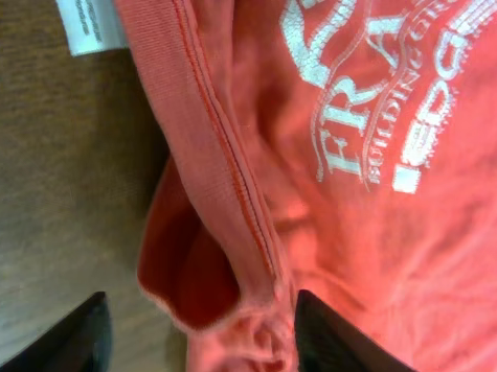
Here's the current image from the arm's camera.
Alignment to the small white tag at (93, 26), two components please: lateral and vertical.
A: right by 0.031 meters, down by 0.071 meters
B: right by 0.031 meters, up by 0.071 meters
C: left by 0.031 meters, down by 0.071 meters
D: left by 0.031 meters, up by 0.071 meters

D

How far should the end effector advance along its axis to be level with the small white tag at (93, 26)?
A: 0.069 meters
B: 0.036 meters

B

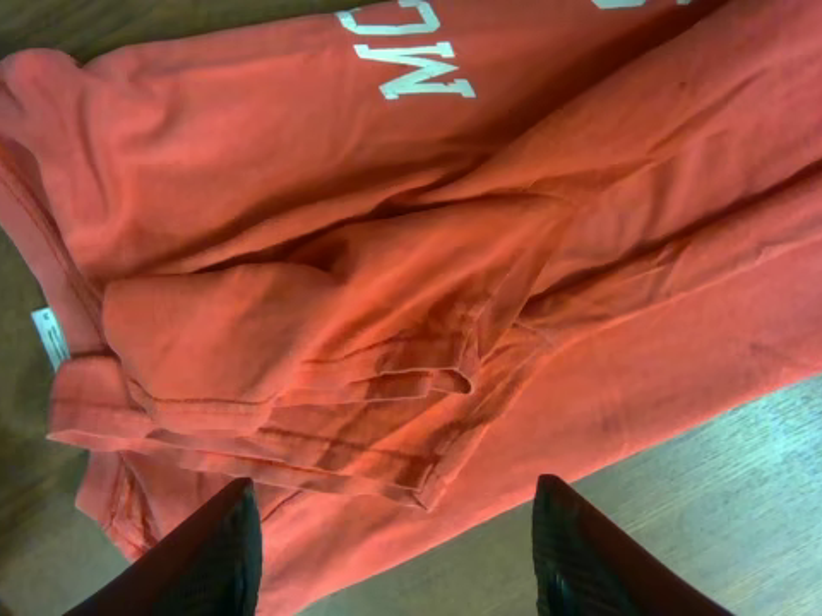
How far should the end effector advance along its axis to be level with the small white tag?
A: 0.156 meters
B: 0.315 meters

A

